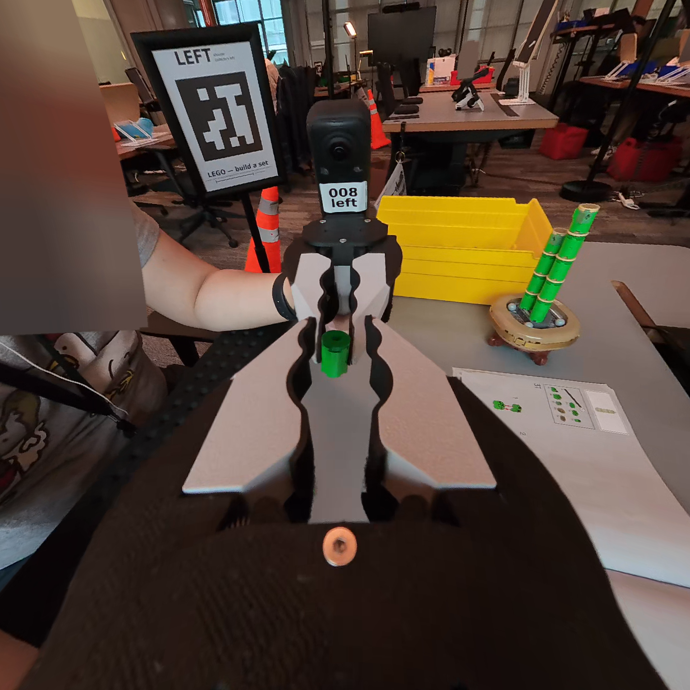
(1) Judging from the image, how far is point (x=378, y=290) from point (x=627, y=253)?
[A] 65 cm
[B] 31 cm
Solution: A
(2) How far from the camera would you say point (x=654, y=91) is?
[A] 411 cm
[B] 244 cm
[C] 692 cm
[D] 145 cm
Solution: B
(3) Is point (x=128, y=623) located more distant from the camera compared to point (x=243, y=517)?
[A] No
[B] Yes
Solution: A
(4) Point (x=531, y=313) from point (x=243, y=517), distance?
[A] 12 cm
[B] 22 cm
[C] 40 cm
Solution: C
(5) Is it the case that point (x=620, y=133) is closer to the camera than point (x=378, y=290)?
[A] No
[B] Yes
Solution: A
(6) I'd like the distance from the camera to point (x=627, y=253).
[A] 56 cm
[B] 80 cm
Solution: A
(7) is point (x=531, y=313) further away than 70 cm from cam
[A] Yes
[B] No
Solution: B
